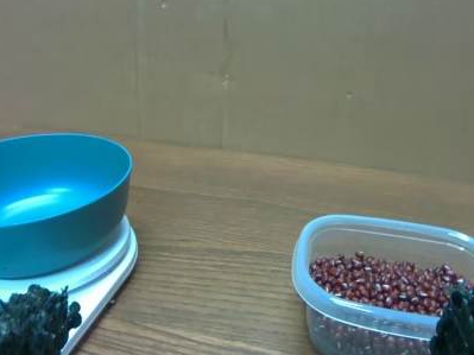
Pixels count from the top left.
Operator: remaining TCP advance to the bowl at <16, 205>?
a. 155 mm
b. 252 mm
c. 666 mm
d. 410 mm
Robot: b
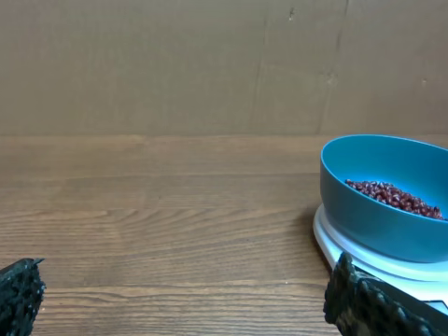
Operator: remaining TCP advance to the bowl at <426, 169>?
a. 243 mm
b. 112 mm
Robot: a
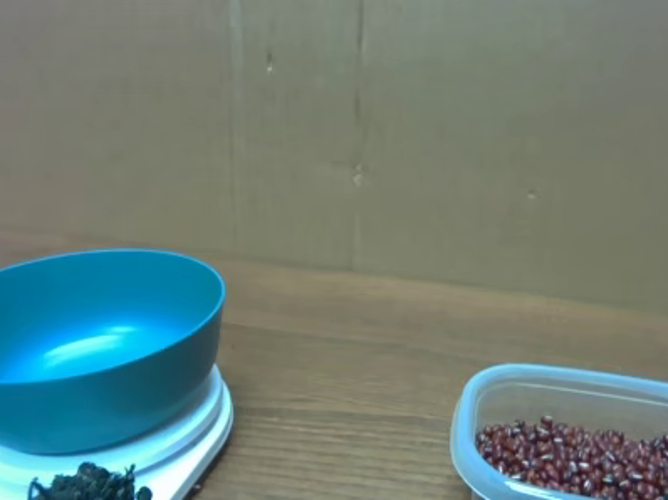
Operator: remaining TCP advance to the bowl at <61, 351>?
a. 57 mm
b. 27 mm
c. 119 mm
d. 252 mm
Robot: d
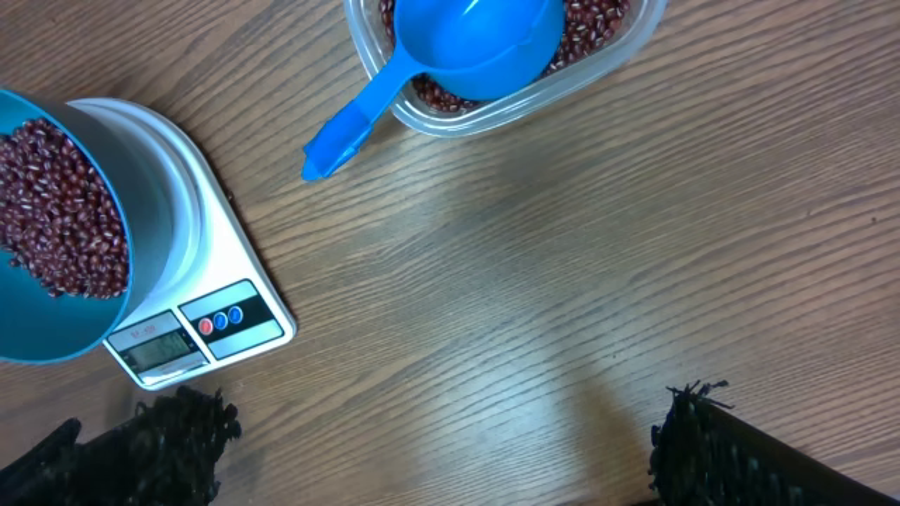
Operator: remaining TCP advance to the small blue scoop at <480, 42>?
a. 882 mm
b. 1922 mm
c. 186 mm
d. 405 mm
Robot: c
